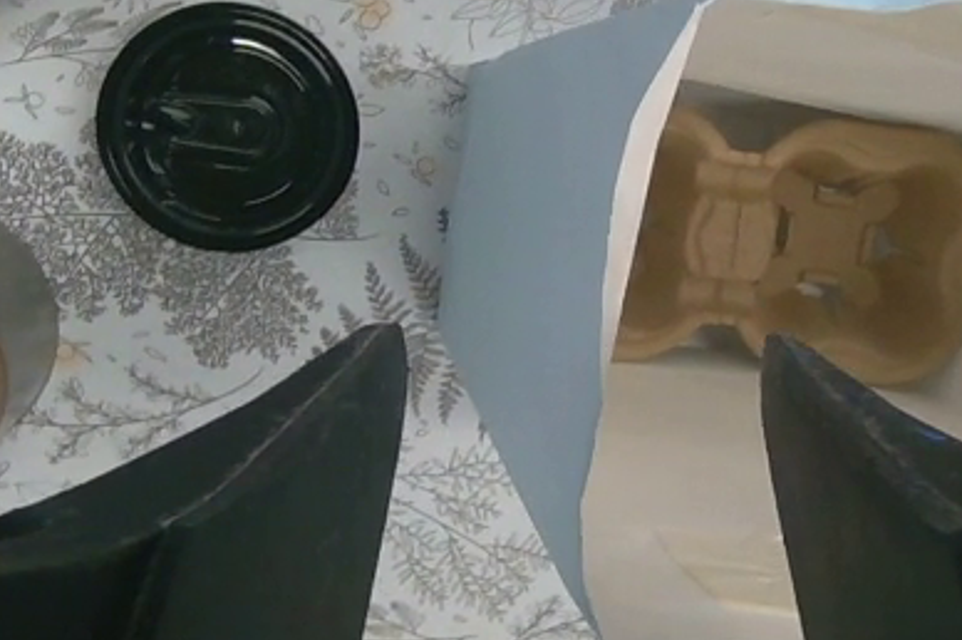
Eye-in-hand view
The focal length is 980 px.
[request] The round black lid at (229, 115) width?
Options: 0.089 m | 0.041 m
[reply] 0.089 m
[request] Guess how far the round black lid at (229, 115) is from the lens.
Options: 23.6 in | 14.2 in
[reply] 14.2 in
